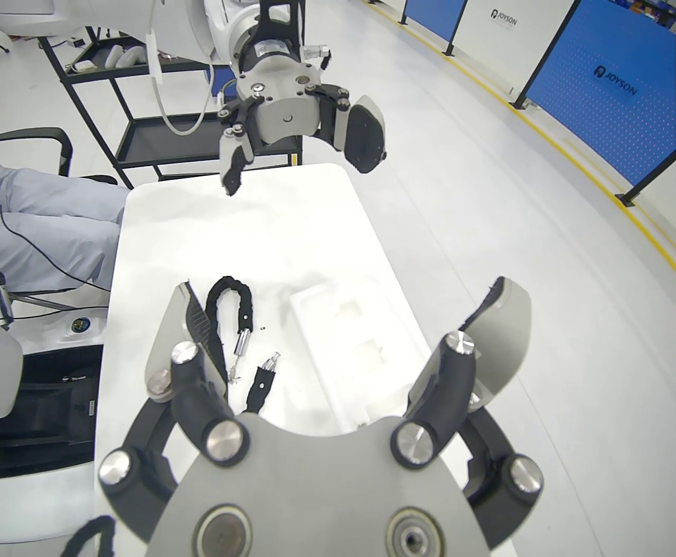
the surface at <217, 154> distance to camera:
107.4cm
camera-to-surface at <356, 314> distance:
49.6cm
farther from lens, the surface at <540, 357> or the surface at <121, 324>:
the surface at <540, 357>
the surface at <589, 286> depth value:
137.9cm
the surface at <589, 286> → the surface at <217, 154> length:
213.4cm
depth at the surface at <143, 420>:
7.0cm
